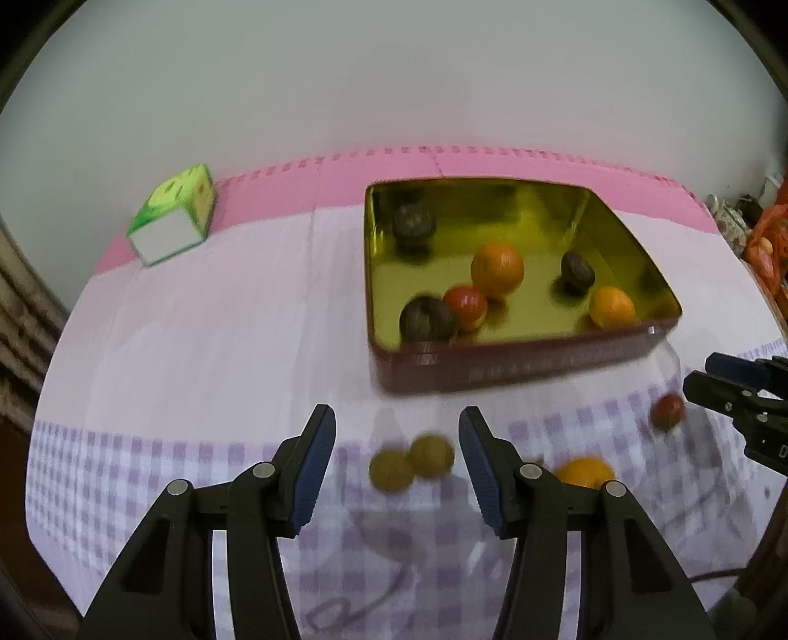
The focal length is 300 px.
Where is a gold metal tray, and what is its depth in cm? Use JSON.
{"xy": [556, 325], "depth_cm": 21.0}
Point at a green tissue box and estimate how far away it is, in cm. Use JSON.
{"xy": [173, 221], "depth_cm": 25.9}
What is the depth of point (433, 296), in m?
0.189
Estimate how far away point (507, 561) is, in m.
0.124
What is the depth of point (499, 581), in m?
0.118
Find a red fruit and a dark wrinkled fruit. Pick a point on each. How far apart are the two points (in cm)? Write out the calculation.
Red fruit: at (466, 301), depth ≈ 19.3 cm
Dark wrinkled fruit: at (428, 318), depth ≈ 18.5 cm
Offset across the image ≈ 2.9 cm
Depth offset = 19.3 - 18.5 = 0.8 cm
Distance = √(offset across the image² + depth offset²) = √(2.9² + 0.8²) = 3.0 cm
